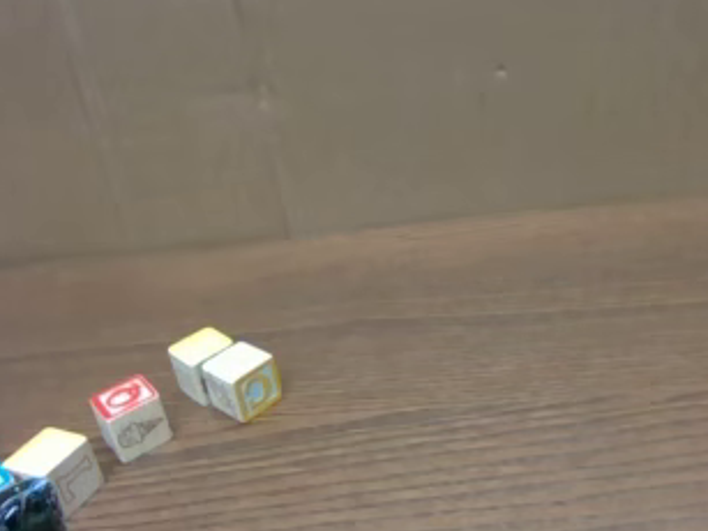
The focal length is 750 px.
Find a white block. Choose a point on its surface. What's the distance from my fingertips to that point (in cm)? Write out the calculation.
Where the fingertips would meet: at (420, 521), depth ≈ 9.5 cm
White block: at (56, 458), depth ≈ 36.7 cm
Ahead = object depth − fingertip depth = 36.7 − 9.5 = 27.2 cm
Right of the fingertips ≈ -18.0 cm
Down from the fingertips ≈ 7.0 cm
Total distance = √(ahead² + right² + down²) = √(27.2² + (-18.0)² + 7.0²) = 33.4 cm
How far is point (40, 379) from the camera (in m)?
0.50
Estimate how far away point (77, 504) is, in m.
0.38
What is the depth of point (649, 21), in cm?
55.8
